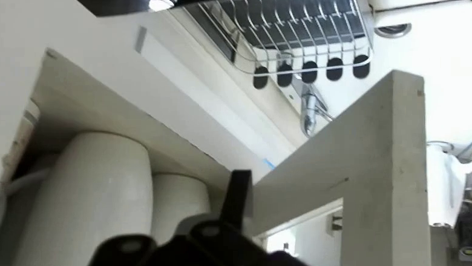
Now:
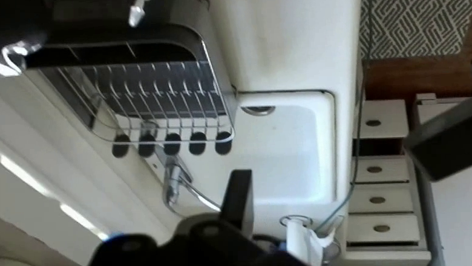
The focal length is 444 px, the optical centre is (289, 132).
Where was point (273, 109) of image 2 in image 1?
[409, 28]
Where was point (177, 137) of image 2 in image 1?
[314, 64]
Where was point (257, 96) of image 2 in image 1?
[396, 12]
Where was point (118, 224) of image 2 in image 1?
[263, 154]
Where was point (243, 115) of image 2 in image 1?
[378, 37]
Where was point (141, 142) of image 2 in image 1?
[279, 72]
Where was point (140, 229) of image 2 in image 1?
[283, 157]
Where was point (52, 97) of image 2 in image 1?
[197, 33]
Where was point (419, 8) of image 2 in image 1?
out of view
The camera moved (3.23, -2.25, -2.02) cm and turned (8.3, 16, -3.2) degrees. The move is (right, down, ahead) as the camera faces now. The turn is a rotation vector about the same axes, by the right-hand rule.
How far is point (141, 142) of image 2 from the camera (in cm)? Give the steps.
Same point in image 1: (279, 72)
Lens distortion: small
Corrected for the turn = (279, 72) rotated by (-8.3, -16, 3.2) degrees = (153, 132)
Parallax in x = 153 - 141 = 12 px
Pixels from centre = 153 - 289 = -136 px
Depth = (focal length × move right - pixels from centre × move ahead) / parallax = (444 × 3.23 - (-136) × (-2.02)) / 12 = (1434.12 - 274.72) / 12 = 1159.4 / 12 = 96.6 cm
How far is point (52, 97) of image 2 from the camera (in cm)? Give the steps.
Same point in image 1: (197, 33)
Lens distortion: small
Corrected for the turn = (197, 33) rotated by (-8.3, -16, 3.2) degrees = (64, 84)
Parallax in y = 84 - 97 = -13 px
Pixels from centre = 84 - 132 = -48 px
Depth = (focal length × move down - pixels from centre × move ahead) / parallax = (444 × (-2.25) - (-48) × (-2.02)) / (-13) = (-999 - 96.96) / (-13) = -1095.96 / (-13) = 84.3 cm
